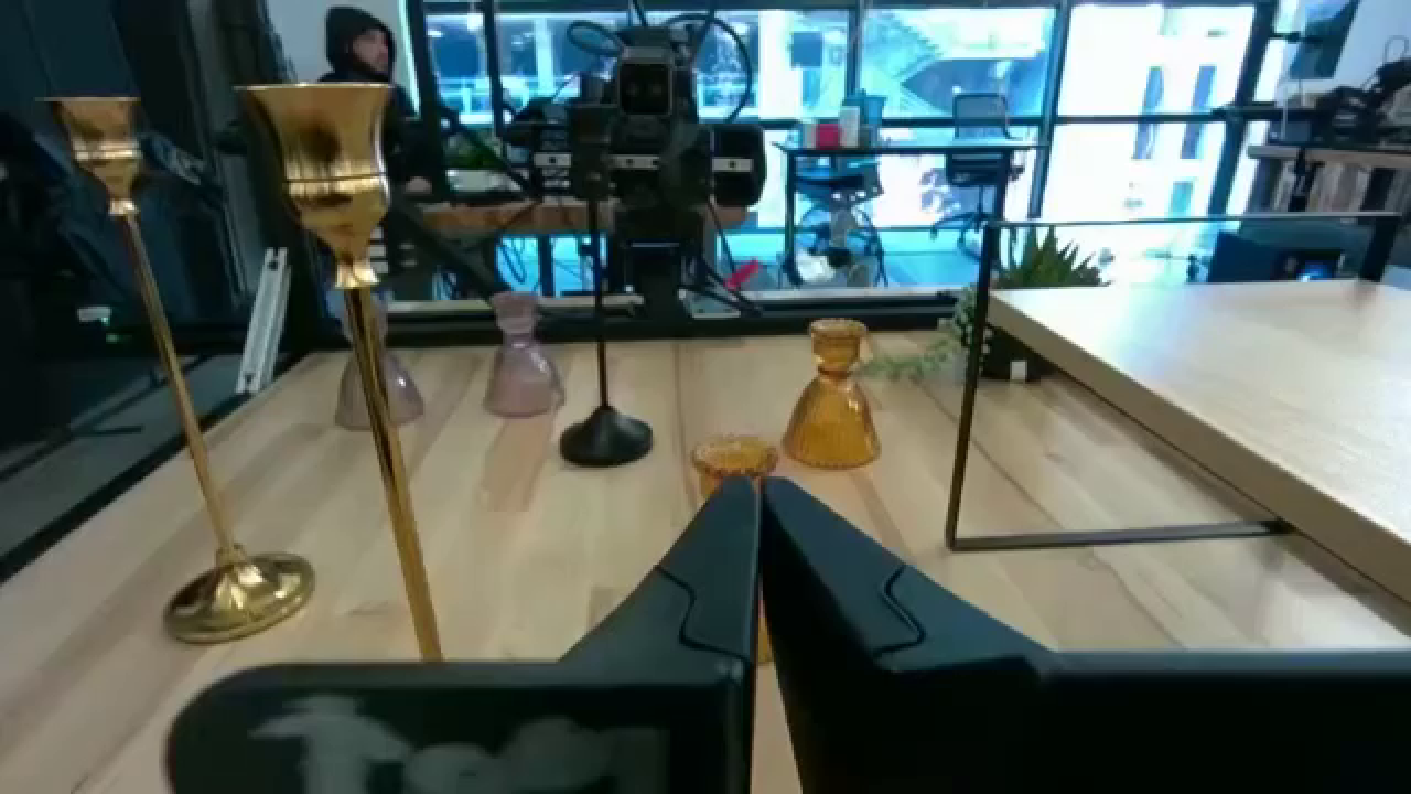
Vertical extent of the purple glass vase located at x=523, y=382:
8.6cm
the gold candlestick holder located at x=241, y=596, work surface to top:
23.5cm
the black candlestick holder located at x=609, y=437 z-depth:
50.5cm
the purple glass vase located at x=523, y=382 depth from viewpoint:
58.1cm
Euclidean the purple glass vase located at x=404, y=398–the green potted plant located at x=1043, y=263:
53.0cm
